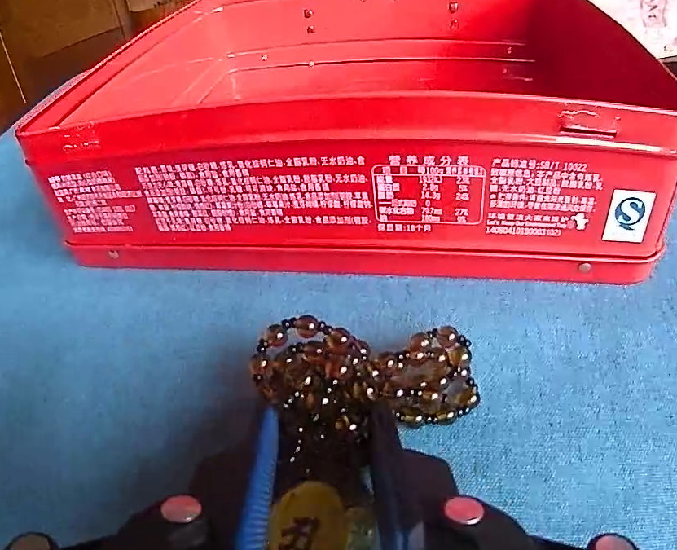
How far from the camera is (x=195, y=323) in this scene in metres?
0.17

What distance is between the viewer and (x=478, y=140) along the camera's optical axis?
0.13 metres

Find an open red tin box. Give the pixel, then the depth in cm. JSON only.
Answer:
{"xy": [362, 194], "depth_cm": 15.4}

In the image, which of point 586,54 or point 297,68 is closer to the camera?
point 586,54

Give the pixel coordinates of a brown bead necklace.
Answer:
[362, 373]

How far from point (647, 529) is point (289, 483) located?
9.3cm

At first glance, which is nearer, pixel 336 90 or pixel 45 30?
pixel 336 90

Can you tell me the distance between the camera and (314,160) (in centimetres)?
14.8

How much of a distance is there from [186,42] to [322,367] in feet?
0.84

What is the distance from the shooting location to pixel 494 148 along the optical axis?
13.5cm

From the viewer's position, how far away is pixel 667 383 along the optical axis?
0.419 ft

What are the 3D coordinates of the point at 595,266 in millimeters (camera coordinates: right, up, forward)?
(88, 4, 156)

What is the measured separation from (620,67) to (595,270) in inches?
3.79

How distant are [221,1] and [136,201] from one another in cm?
22.5

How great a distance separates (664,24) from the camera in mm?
996

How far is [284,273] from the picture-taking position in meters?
0.18

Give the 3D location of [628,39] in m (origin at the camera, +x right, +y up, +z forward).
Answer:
(0.122, 0.100, 0.168)

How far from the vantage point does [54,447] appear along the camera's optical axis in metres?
0.14
